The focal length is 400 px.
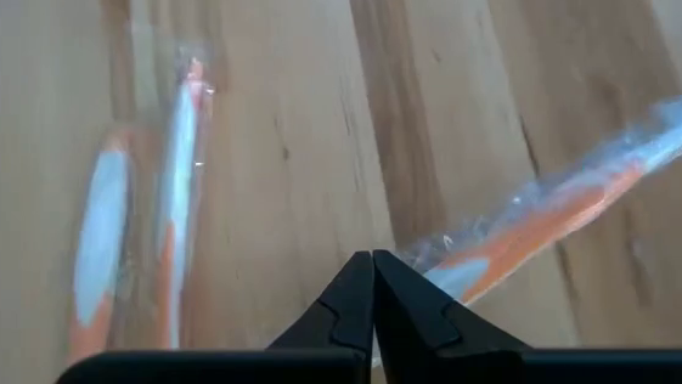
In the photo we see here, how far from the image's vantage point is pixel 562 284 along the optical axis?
10.6cm

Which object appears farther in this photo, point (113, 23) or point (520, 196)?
point (113, 23)

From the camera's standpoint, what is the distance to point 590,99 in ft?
0.375

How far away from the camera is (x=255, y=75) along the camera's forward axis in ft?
0.454

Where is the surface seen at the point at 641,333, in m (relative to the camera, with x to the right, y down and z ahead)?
(0.078, 0.037, 0.101)

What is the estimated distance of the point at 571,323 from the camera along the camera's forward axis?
0.342ft

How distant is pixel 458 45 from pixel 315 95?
49 millimetres

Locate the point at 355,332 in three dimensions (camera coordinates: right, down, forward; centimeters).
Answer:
(0.2, 2.2, 6.2)

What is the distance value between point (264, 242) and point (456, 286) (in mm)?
60

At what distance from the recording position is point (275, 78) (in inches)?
5.39

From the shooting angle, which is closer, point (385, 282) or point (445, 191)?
point (385, 282)

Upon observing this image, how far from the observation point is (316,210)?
0.124m

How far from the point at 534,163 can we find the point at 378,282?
0.062 metres

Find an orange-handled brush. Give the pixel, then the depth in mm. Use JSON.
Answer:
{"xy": [551, 221], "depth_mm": 110}

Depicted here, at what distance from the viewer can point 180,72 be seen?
0.476 feet

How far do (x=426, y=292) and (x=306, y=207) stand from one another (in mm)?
57

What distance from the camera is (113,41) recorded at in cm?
15.5

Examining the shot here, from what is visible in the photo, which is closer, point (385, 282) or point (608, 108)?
point (385, 282)
